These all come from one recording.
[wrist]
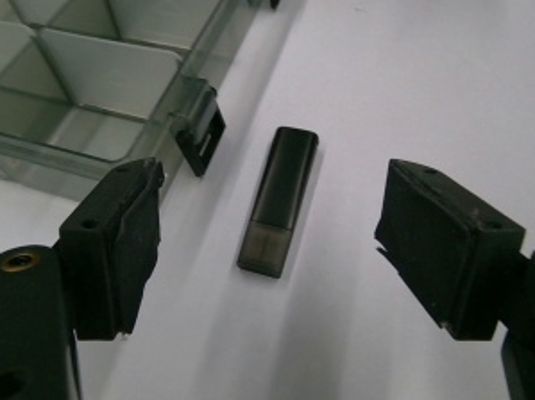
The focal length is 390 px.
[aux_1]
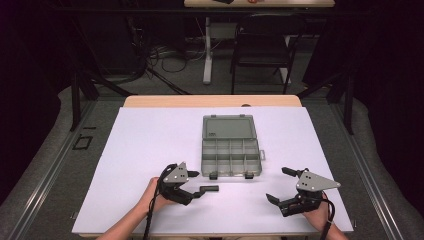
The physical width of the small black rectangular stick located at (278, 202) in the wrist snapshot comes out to 17 mm.
